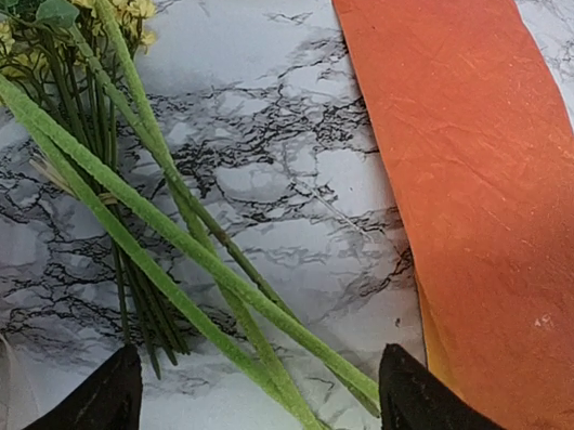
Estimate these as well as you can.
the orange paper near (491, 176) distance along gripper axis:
0.150 m
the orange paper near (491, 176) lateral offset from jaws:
0.173 m right
